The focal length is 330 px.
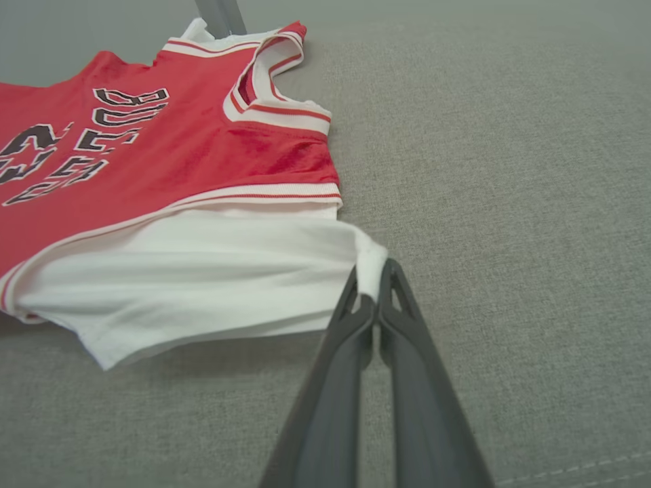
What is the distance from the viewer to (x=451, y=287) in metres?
0.150

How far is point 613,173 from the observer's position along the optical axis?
171 millimetres

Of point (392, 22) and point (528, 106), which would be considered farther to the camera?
point (392, 22)

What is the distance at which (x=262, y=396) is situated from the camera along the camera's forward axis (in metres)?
0.140

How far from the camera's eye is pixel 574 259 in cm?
14.7

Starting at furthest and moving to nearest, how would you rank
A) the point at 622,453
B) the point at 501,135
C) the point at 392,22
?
the point at 392,22 > the point at 501,135 > the point at 622,453

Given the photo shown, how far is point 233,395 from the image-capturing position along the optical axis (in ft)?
0.468

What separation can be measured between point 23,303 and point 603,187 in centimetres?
29.5

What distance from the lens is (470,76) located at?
0.821ft

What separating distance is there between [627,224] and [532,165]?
0.058 m

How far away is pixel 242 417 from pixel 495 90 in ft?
0.862

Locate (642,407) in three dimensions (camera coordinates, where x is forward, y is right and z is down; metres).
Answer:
(0.110, 0.119, 0.062)

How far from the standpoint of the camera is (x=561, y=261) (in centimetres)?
14.7

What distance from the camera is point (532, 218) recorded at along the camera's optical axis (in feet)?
0.534

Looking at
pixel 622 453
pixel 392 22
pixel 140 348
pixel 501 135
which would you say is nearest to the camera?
pixel 622 453

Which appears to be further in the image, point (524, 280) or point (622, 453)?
point (524, 280)

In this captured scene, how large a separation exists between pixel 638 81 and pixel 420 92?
0.168 metres

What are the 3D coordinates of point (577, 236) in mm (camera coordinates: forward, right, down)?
(153, 126, -4)

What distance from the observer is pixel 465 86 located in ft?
0.798

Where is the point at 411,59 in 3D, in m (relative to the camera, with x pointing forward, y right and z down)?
(0.282, 0.075, -0.161)

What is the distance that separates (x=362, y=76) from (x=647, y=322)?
0.253 meters

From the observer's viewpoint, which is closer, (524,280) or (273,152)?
(524,280)

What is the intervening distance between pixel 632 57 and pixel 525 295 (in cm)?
26.9
